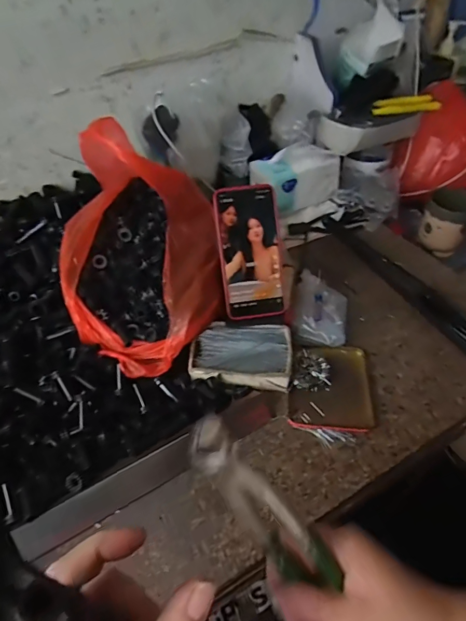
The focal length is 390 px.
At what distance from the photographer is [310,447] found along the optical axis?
0.454m

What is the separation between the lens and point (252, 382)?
0.488m

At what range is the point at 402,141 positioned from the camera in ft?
2.622

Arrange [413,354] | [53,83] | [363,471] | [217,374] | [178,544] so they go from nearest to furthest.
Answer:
1. [178,544]
2. [363,471]
3. [217,374]
4. [413,354]
5. [53,83]

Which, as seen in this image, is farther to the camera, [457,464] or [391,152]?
[457,464]

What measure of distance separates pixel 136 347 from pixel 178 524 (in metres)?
0.197

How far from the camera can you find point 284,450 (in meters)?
0.446

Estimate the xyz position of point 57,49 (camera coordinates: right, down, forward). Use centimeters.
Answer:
(-26.6, -39.5, 59.2)

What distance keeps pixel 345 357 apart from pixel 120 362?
11.42 inches

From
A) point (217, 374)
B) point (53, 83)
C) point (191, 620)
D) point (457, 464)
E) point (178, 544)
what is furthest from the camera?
point (457, 464)

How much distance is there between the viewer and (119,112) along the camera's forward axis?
0.685 meters

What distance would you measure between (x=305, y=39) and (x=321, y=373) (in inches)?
25.85

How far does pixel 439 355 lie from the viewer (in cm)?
53.1

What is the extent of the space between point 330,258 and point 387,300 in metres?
0.129

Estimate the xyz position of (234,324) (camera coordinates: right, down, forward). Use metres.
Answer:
(0.002, 0.019, 0.513)

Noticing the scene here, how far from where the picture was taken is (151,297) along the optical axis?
491mm

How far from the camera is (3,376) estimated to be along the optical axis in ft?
1.492

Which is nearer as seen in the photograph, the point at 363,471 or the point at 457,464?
the point at 363,471

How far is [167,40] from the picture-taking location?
2.156 feet

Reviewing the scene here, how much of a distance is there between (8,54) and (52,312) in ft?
1.277

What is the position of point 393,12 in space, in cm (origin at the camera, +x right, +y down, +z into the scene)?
(30.4, -56.4, 74.0)

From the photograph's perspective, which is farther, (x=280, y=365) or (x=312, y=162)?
(x=312, y=162)

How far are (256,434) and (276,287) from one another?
0.601ft
